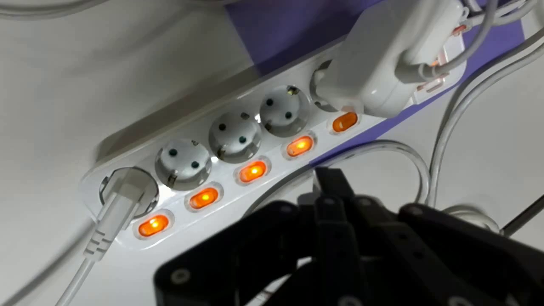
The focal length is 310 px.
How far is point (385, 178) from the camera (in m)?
0.32
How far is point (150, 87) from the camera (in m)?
0.24
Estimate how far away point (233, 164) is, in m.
0.23
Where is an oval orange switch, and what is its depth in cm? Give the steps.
Location: (205, 198)
Endpoints: (190, 205), (217, 191)
Apparent size = sqrt((217 - 190)**2 + (205 - 191)**2) = 30 px
True size ~ 2.3 cm
Distance = focal length * true size / apparent size = 310 * 2.3 / 30 = 23.8 cm
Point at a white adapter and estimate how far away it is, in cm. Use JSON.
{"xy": [401, 31], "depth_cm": 16.3}
